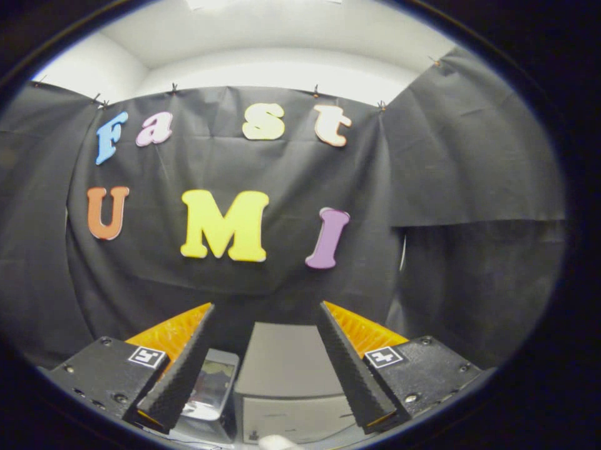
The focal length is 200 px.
Input: what depth is the surface at (289, 259) at
I need it in inches.
Output: 32.3
Input: what depth is the surface at (261, 129) at
I need it in inches.
Output: 31.1
Input: what depth is the surface at (405, 144) at
I need it in inches.
Output: 29.5
Input: what depth is the surface at (124, 135) at
I need it in inches.
Output: 25.7
Input: what depth is the surface at (360, 257) at
I need it in inches.
Output: 34.0
Input: what depth is the surface at (376, 198) at
I need it in inches.
Output: 34.3
Input: Give the depth of the surface at (108, 186) relative to the camera. I need it in inches.
Output: 25.3
Input: Please compute the straight-line distance between the surface at (289, 259) and the surface at (261, 129). I need it in inches.
Output: 26.1
